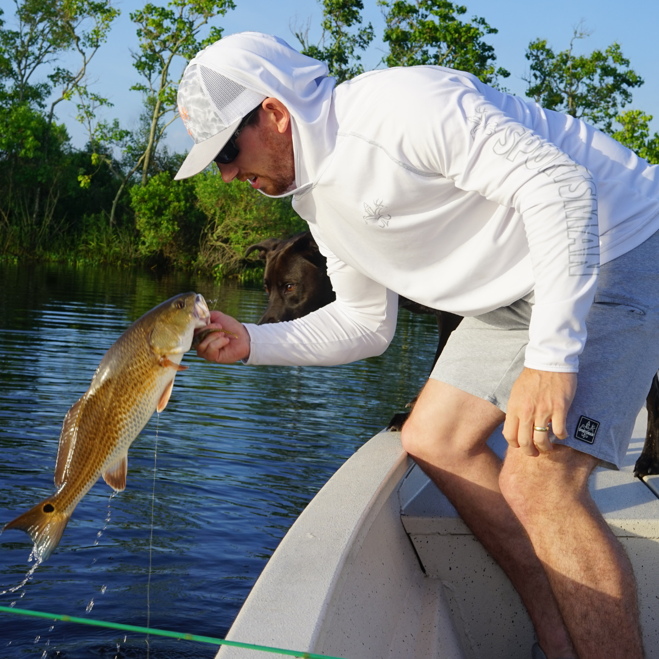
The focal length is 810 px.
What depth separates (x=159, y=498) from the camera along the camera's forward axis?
514cm

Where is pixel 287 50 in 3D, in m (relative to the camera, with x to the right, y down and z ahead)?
(-0.14, -0.91, 2.62)

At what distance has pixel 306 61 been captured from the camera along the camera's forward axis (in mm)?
2662

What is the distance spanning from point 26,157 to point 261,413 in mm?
31202

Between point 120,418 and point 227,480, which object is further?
point 227,480

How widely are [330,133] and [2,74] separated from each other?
41.6 metres

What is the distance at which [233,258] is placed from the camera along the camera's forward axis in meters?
34.1

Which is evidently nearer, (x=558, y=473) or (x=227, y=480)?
(x=558, y=473)

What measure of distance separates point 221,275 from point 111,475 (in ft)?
104

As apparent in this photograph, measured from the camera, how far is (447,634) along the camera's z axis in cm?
280

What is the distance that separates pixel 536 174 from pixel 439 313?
2.77 m

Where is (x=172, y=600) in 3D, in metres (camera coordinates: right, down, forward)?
(-0.74, 1.27, 3.79)

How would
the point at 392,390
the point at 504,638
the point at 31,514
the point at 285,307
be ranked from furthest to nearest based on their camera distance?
the point at 392,390
the point at 285,307
the point at 504,638
the point at 31,514

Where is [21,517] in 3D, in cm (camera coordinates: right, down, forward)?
(-81, 50, 213)

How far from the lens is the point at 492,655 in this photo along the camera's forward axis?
2994 mm

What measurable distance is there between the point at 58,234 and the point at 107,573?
31450 mm

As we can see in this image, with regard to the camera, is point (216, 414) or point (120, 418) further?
point (216, 414)

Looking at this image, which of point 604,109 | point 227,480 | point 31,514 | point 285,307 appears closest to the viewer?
point 31,514

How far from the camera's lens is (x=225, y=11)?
35.2 meters

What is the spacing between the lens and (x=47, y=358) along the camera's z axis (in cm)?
998

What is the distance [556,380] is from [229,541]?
112 inches

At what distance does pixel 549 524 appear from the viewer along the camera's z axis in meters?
2.47

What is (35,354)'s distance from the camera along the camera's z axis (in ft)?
33.3
